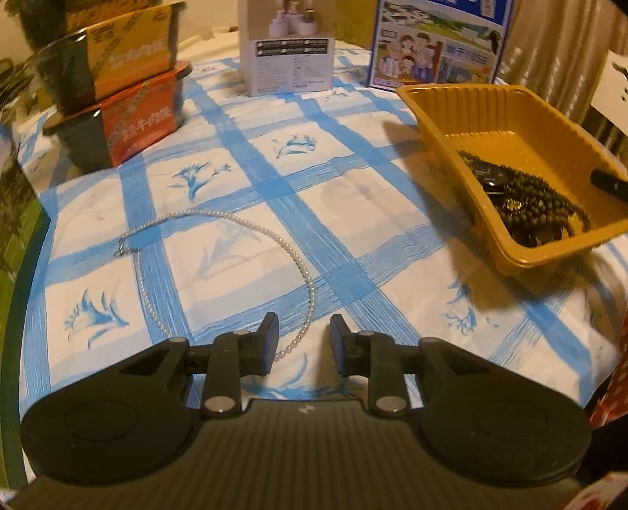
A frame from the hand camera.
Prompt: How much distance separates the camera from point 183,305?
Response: approximately 0.172 metres

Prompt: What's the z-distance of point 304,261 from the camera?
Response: approximately 0.198 metres

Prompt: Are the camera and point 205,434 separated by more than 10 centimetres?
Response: no

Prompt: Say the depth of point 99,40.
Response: approximately 0.170 metres

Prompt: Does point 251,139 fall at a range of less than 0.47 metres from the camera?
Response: yes

